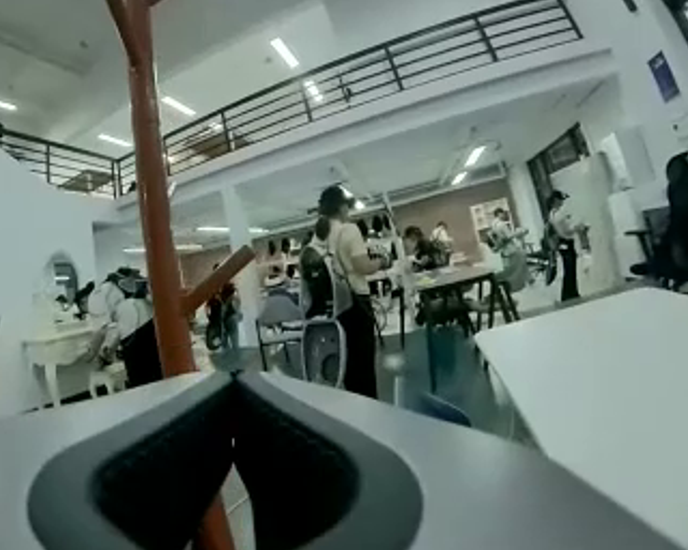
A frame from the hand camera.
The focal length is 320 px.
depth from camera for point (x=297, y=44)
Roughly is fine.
Roughly 417cm.
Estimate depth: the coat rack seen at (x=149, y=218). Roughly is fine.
Roughly 28cm.
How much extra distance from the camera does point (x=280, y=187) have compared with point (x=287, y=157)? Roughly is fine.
Roughly 62cm.
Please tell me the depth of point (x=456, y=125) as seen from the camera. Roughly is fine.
Roughly 385cm.
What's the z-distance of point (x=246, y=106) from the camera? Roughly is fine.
Roughly 428cm.
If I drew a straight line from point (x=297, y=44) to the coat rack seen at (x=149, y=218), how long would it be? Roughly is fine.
Roughly 519cm.
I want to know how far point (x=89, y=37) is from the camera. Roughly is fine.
Roughly 307cm.
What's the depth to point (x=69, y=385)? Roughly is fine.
Roughly 218cm.
